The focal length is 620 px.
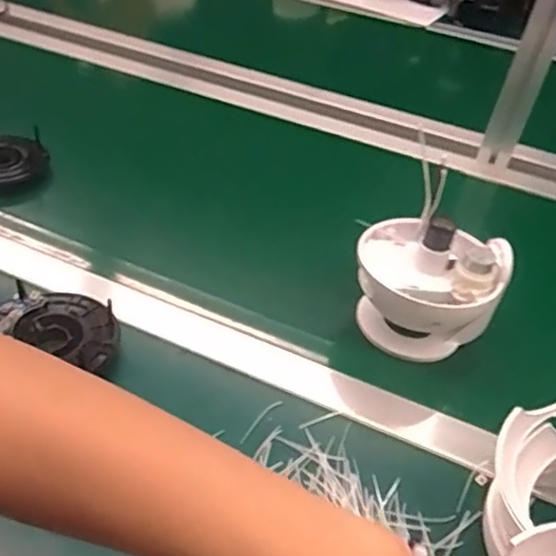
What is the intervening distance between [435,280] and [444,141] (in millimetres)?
444

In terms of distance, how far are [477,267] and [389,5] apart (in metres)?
1.074

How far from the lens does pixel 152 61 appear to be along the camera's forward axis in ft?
3.103

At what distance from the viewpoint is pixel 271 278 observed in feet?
3.451

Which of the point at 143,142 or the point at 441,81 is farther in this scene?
the point at 441,81

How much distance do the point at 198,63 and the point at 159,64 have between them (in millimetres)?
61

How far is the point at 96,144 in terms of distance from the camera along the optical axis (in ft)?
3.217

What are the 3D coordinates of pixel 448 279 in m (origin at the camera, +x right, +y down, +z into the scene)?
(0.139, 0.002, 0.516)

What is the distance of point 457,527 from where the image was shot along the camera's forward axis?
417mm

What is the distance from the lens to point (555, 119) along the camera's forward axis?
1.189 metres

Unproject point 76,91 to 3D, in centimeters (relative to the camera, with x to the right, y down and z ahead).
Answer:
(-32.8, -30.4, 100.7)

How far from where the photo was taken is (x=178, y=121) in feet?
3.144

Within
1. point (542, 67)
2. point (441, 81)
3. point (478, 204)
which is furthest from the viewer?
point (441, 81)

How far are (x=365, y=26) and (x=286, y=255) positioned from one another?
0.698m

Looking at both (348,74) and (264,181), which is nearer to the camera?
(264,181)

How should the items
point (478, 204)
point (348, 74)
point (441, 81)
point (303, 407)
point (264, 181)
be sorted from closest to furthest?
point (303, 407) → point (478, 204) → point (264, 181) → point (441, 81) → point (348, 74)

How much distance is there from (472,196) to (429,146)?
0.097 m

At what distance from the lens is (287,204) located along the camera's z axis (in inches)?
39.23

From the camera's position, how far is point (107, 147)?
39.01 inches

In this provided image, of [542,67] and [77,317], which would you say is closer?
[77,317]

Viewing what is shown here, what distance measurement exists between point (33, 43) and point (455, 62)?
843 millimetres

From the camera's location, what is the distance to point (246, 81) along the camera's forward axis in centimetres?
93.2

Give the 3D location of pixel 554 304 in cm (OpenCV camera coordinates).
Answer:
(40.7, 4.0, 94.0)
